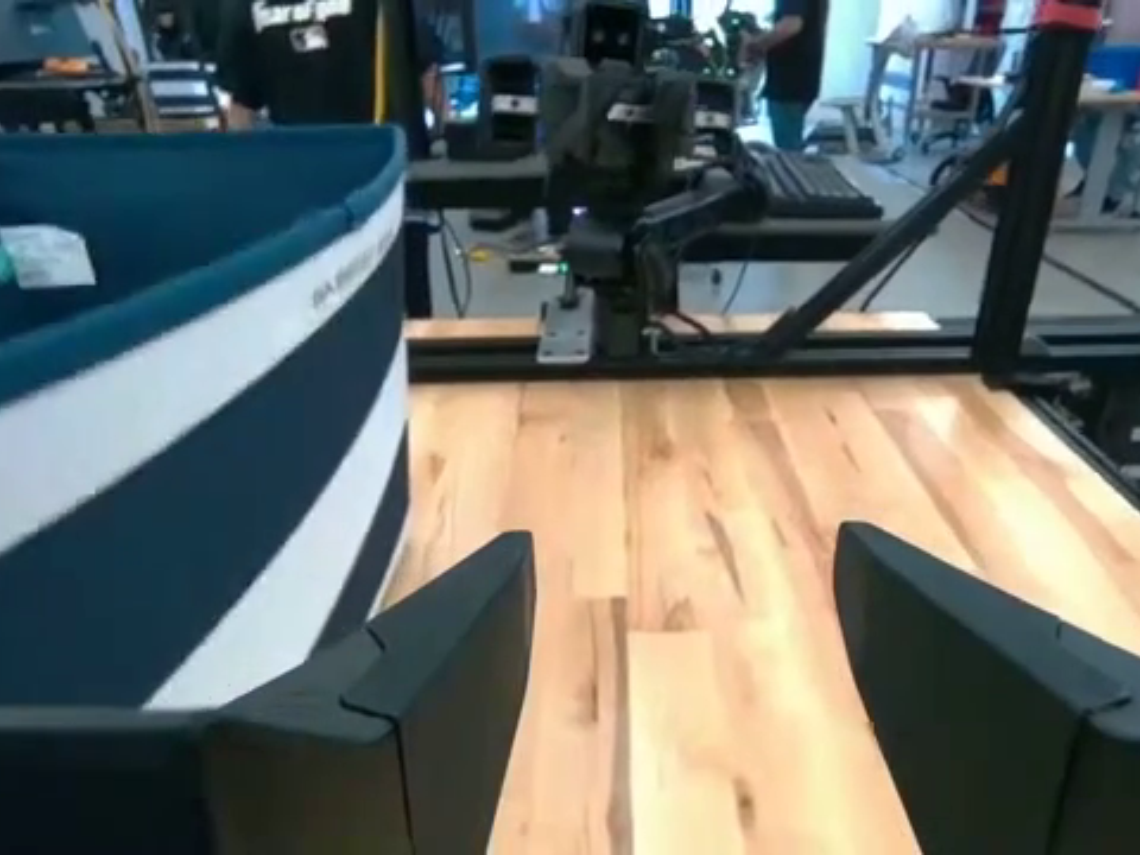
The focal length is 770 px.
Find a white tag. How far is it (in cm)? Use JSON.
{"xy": [51, 257], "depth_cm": 43.7}
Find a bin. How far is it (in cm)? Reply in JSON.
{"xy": [129, 435], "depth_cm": 16.9}
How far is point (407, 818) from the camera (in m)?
0.062
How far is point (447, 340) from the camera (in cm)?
77.0
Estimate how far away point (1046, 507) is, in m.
0.527
